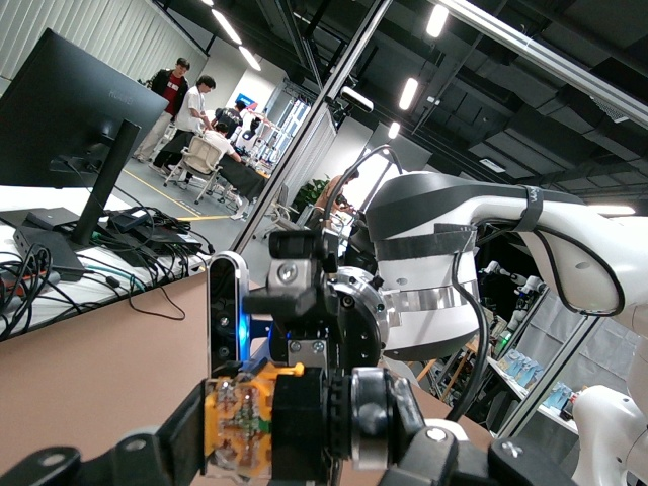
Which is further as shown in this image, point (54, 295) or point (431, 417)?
point (431, 417)

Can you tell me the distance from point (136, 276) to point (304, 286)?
0.967 metres

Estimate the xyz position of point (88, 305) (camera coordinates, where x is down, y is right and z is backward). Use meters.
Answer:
(0.117, -0.485, -0.791)

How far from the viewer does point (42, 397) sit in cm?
53.8

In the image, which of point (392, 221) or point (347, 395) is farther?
point (392, 221)

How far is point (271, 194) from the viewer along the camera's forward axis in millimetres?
1445

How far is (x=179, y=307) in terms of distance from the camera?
1006mm

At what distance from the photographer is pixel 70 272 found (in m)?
0.825

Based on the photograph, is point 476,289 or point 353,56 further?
point 353,56

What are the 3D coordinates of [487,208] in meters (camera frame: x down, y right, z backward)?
(-0.041, 0.168, -0.409)

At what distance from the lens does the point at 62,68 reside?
743mm

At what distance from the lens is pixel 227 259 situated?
171 mm

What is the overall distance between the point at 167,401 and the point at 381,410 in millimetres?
645

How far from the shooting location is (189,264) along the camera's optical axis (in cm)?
128.8

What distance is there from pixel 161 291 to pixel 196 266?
30.3 centimetres

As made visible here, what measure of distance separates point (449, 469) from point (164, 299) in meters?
1.002

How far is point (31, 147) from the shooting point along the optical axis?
810 millimetres

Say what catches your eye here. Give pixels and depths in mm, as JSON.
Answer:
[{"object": "orange switch", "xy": [239, 421], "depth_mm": 132}]
